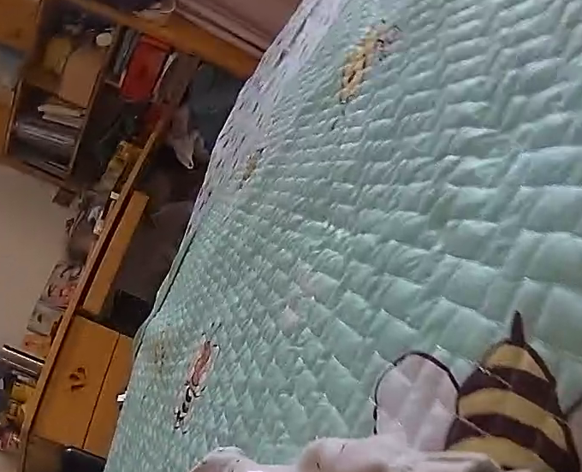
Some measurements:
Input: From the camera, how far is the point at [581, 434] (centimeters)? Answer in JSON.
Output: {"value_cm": 15.5}
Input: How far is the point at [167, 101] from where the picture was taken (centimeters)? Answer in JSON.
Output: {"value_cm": 265.7}
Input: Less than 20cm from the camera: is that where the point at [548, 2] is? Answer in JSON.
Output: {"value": false}
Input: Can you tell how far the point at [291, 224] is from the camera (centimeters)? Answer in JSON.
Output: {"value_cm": 58.2}
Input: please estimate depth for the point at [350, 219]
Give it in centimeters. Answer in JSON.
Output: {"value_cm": 42.8}
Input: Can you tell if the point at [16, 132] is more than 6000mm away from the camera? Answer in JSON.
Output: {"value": false}
